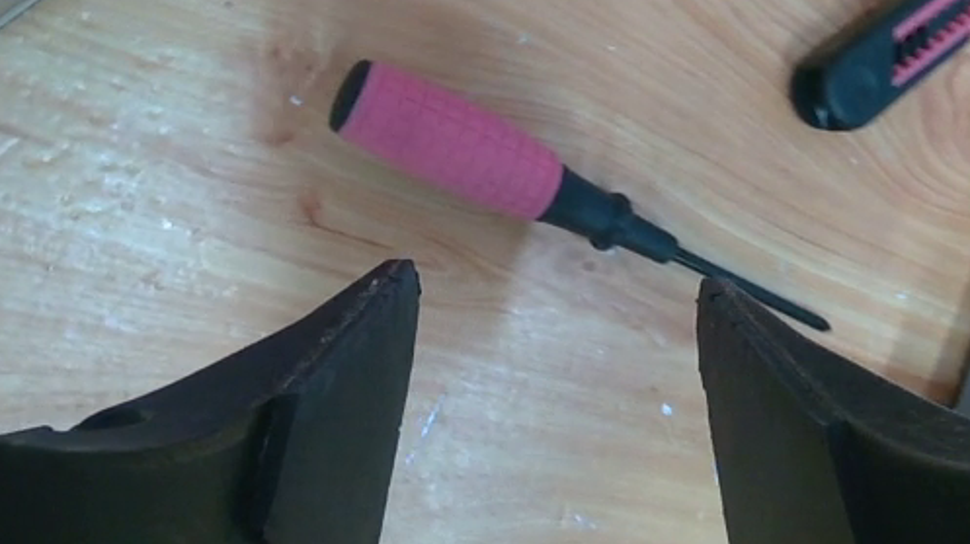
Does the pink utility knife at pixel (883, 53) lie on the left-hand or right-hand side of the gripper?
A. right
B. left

A.

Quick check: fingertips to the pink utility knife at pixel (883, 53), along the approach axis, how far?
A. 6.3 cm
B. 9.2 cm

B.

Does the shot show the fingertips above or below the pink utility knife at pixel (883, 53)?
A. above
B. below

B.

